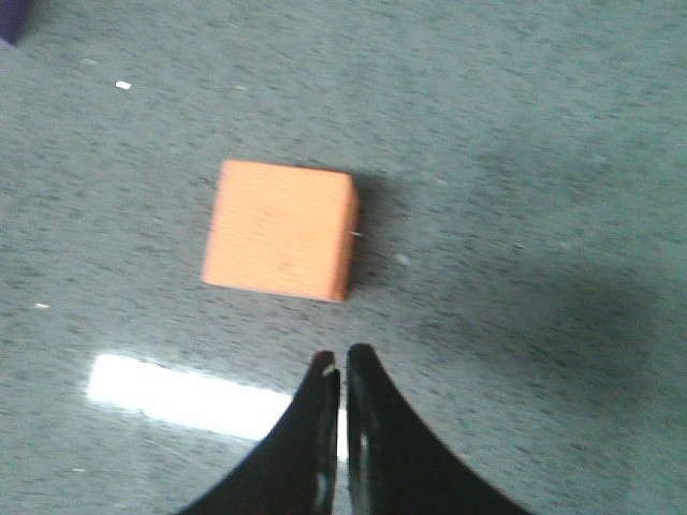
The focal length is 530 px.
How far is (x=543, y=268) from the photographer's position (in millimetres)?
287

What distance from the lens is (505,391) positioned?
28.1 cm

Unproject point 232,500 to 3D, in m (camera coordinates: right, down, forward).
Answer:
(-0.013, 0.030, 0.063)

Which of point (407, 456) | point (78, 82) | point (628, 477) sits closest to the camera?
point (407, 456)

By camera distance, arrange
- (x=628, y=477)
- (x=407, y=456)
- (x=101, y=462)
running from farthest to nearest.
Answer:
(x=101, y=462) → (x=628, y=477) → (x=407, y=456)

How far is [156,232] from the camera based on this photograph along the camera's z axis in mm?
310

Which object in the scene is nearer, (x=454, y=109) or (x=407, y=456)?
(x=407, y=456)

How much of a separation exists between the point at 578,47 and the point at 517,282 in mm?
138

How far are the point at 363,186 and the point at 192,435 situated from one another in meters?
0.17

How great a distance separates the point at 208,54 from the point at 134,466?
241mm

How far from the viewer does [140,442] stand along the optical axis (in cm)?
29.4

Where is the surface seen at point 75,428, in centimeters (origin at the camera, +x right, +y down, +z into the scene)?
(-14.8, 10.3, 29.8)

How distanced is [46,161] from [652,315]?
0.35 meters

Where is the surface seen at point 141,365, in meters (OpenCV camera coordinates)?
(-0.112, 0.068, 0.300)

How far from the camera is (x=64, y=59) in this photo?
0.33 meters

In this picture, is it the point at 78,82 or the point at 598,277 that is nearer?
the point at 598,277

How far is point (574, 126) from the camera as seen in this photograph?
0.30m

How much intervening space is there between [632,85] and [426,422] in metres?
0.22

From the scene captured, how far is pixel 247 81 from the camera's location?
31.8cm

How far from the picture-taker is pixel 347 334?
292 millimetres

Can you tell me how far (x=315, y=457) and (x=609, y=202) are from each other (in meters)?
0.27

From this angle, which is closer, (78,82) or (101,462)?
(101,462)

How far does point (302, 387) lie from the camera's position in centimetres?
9.4
